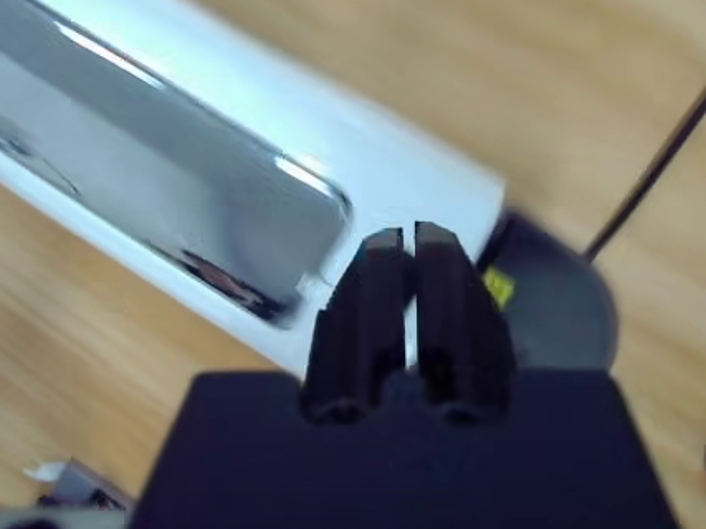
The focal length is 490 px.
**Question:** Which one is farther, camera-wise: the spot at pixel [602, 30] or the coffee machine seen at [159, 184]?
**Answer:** Farther: the spot at pixel [602, 30]

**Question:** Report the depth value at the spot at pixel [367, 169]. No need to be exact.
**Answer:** Roughly 16 centimeters from the viewpoint.

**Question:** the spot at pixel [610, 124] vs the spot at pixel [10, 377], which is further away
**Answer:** The spot at pixel [10, 377].

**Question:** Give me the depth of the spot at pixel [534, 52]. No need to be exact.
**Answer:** Somewhere near 33 centimeters.

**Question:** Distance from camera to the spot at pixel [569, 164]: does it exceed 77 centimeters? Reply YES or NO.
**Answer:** NO

